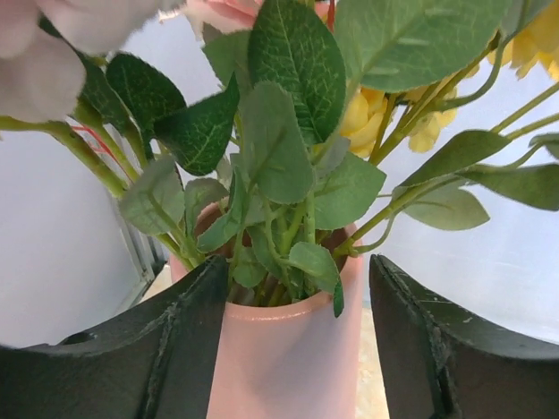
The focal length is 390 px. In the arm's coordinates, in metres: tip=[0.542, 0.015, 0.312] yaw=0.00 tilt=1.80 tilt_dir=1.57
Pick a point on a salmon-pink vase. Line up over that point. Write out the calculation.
Salmon-pink vase: at (286, 371)
Spot straight below the gripper: (297, 265)
Offset right in the picture ≈ -0.003 m
Offset up in the picture ≈ -0.018 m
Picture right, in the arm's axes = (cos(yaw), sin(yaw)) = (cos(0.00), sin(0.00)) = (1.000, 0.000)
Picture up, in the arm's axes = (-sin(yaw), cos(yaw)) = (0.000, 1.000)
Move = offset right × picture right + offset up × picture up = -0.003 × (1.000, 0.000) + (-0.018) × (0.000, 1.000) = (-0.003, -0.018) m
Goal = tip + move = (0.542, 0.015) + (-0.003, -0.018) = (0.539, -0.003) m
Distance to move = √((-0.003)² + (-0.018)²) = 0.018 m
Lined up to begin with (within 0.02 m)? 0.018 < 0.02, so yes
